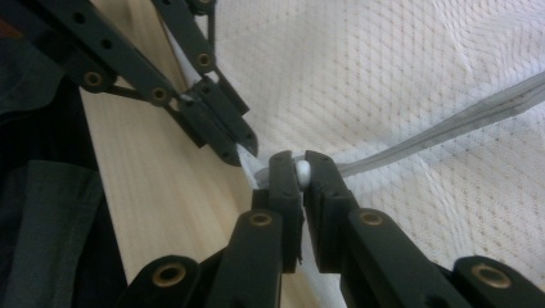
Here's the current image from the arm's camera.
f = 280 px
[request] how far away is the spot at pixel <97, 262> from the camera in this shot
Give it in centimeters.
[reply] That's 17.4 centimeters.
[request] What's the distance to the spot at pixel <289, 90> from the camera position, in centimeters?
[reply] Close to 16.5 centimeters.
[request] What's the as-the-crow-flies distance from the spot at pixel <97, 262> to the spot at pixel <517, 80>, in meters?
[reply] Around 0.278 meters.
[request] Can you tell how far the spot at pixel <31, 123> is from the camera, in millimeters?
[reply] 203 millimeters or so.
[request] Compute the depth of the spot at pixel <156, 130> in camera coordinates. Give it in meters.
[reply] It's 0.159 meters away.
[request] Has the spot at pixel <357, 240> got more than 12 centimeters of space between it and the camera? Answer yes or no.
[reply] no
